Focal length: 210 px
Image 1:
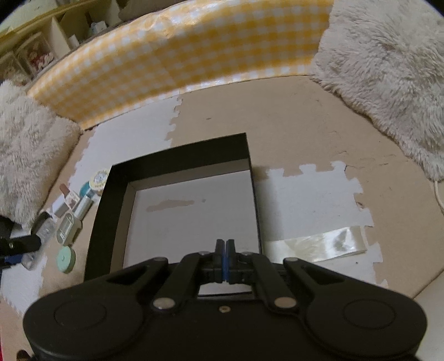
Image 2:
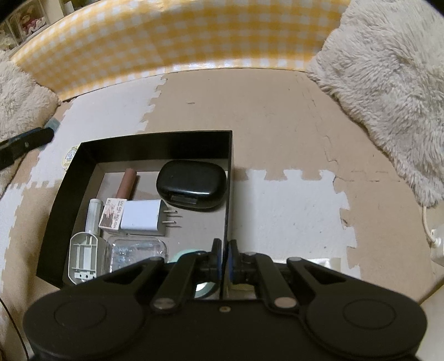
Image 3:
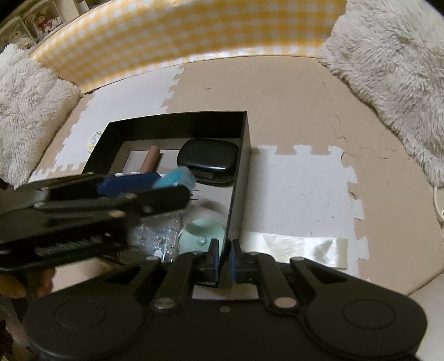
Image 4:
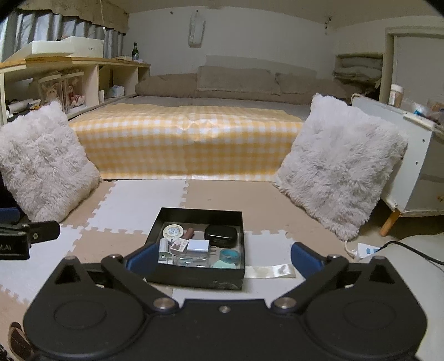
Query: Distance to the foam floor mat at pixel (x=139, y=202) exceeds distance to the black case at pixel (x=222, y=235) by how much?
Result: 0.153 m.
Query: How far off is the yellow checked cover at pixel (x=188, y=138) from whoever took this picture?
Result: 0.658 m.
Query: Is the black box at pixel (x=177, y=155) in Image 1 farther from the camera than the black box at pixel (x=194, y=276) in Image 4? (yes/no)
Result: No.
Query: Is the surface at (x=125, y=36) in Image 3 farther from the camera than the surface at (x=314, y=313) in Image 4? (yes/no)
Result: Yes.
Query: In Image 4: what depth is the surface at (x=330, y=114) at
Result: 0.544 m.
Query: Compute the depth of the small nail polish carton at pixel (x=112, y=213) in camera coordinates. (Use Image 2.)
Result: 0.214 m.
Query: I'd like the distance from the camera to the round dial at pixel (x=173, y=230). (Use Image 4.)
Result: 0.492 m.
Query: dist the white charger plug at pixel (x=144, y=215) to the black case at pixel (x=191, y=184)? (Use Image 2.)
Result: 0.061 m.
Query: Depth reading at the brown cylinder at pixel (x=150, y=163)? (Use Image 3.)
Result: 0.270 m.
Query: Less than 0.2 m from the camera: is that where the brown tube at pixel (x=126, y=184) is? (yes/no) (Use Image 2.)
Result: No.
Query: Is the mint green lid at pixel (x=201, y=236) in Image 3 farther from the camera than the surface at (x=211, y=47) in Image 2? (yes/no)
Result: No.
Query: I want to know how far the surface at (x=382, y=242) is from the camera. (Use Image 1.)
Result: 0.193 m.
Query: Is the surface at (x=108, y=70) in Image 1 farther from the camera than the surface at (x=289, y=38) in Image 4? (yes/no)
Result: No.
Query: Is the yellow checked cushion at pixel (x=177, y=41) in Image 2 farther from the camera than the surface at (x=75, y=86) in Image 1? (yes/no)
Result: No.
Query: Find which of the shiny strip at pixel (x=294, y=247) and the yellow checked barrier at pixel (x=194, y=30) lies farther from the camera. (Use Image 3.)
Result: The yellow checked barrier.
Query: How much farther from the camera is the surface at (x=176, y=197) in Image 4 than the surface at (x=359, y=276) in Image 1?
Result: 0.482 m.
